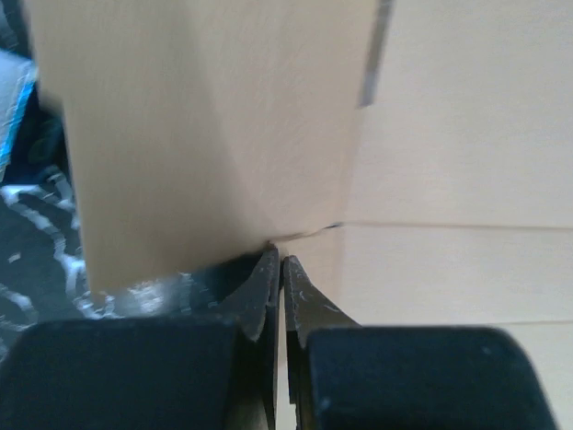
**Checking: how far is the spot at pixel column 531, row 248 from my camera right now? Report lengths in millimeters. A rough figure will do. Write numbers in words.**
Two hundred fifteen millimetres.

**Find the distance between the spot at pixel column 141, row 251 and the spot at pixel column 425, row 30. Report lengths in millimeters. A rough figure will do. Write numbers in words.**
One hundred seventy-eight millimetres.

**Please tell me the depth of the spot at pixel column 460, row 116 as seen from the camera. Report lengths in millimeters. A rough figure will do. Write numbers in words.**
One hundred ninety-two millimetres.

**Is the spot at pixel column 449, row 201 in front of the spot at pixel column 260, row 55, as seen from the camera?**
No.

